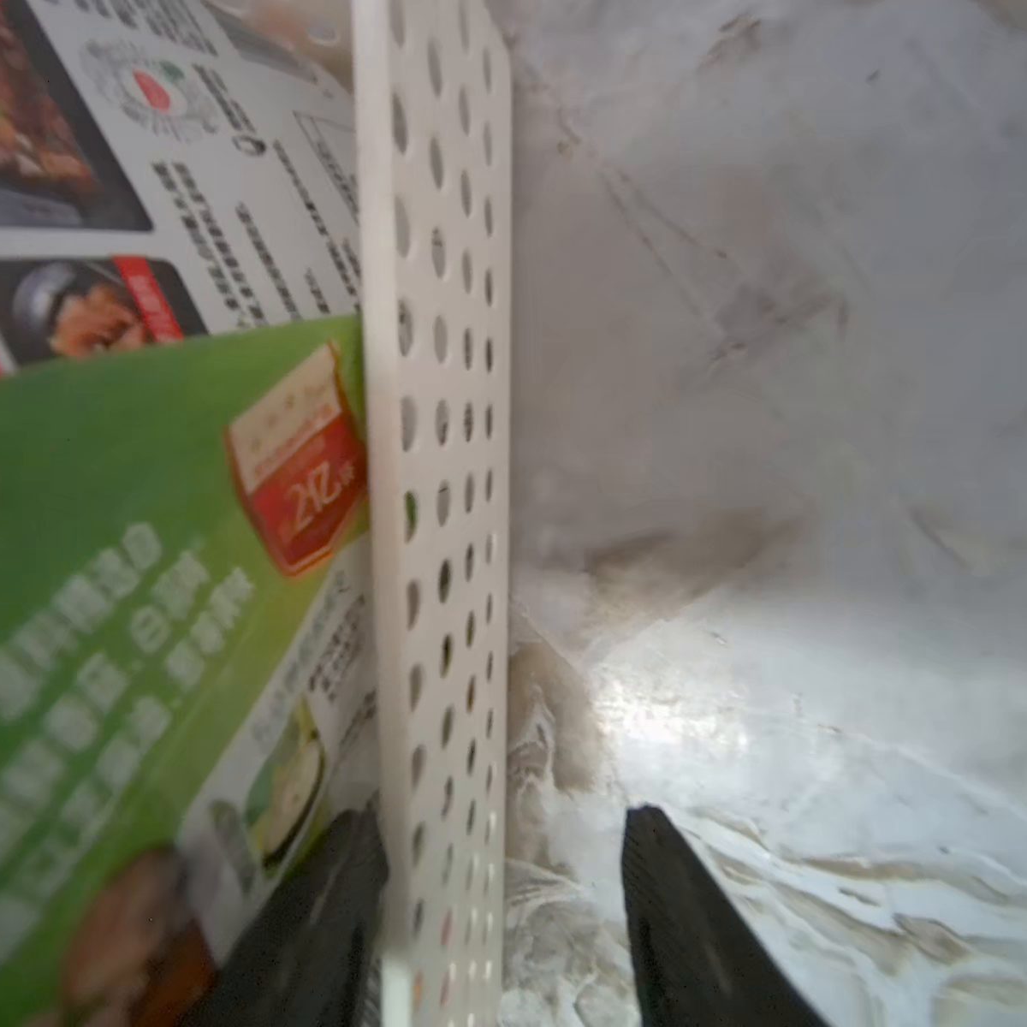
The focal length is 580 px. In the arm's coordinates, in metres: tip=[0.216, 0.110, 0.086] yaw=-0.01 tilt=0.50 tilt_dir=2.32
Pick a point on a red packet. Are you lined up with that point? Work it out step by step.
Red packet: pixel (295, 440)
Spot straight below the gripper: (599, 672)
Gap right in the picture ≈ -0.024 m
Gap up in the picture ≈ 0.061 m
Picture right, in the arm's axes = (cos(yaw), sin(yaw)) = (cos(-0.01), sin(-0.01)) = (1.000, -0.010)
Picture up, in the arm's axes = (-sin(yaw), cos(yaw)) = (0.010, 1.000)
Move = gap right × picture right + gap up × picture up = -0.024 × (1.000, -0.010) + 0.061 × (0.010, 1.000) = (-0.023, 0.061) m
New position = tip + move = (0.216, 0.110) + (-0.023, 0.061) = (0.193, 0.171) m
Length of the move = √((-0.023)² + 0.061²) = 0.065 m
Lined up (within 0.02 m)? 0.065 ≥ 0.02, so no
